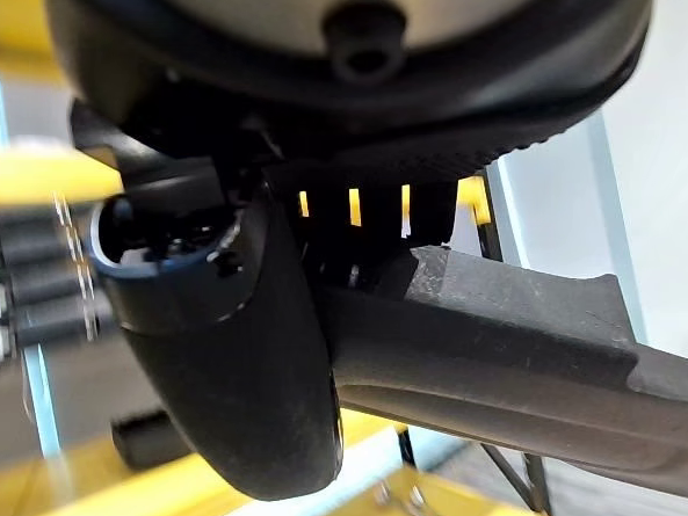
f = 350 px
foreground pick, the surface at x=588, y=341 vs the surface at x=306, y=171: surface at x=306, y=171
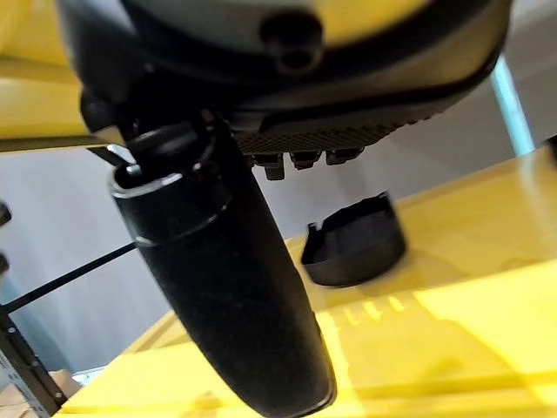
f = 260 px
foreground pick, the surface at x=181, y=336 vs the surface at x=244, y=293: surface at x=244, y=293
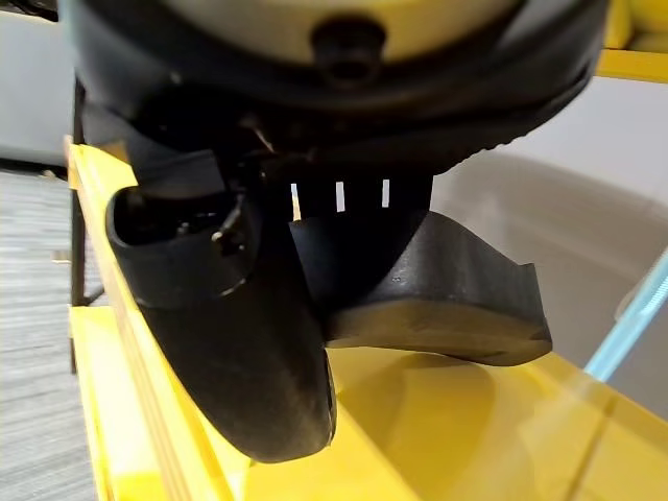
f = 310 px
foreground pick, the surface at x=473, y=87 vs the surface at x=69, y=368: surface at x=473, y=87
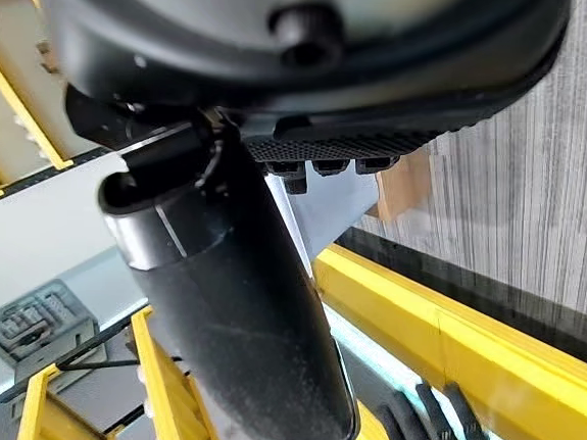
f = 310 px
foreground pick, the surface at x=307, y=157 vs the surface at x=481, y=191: surface at x=307, y=157
